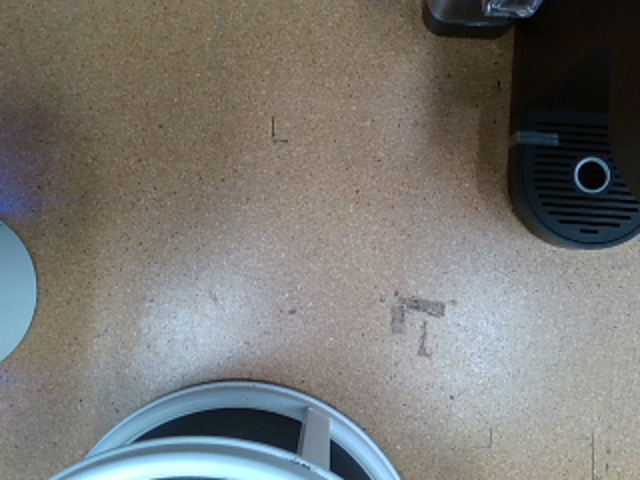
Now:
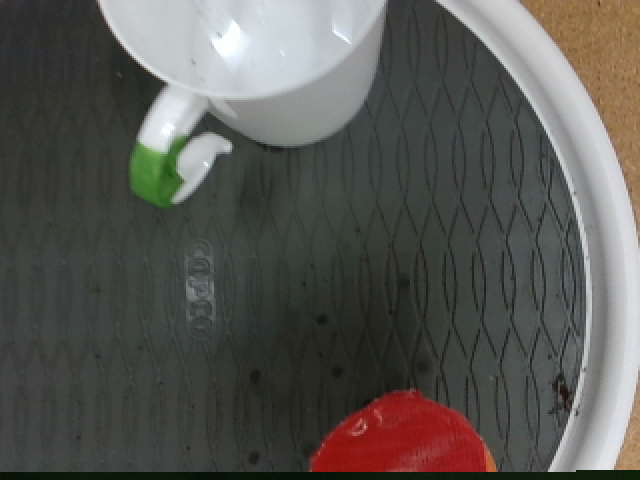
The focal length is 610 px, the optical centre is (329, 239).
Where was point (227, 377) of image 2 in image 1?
out of view
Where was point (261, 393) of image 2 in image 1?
out of view
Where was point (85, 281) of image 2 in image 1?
out of view
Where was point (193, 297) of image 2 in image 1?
out of view
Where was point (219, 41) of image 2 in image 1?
out of view
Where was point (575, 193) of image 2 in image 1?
out of view
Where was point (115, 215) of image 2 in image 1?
out of view
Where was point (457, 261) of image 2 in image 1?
out of view
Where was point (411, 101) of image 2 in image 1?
out of view
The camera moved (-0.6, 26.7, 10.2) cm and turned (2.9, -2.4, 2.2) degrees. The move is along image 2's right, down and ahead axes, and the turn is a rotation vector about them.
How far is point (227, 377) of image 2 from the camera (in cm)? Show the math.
Match in image 1: out of view, so can't triangulate
Estimated depth ≈ 21.8 cm
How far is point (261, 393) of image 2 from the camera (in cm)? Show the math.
Match in image 1: out of view, so can't triangulate
Estimated depth ≈ 21.7 cm
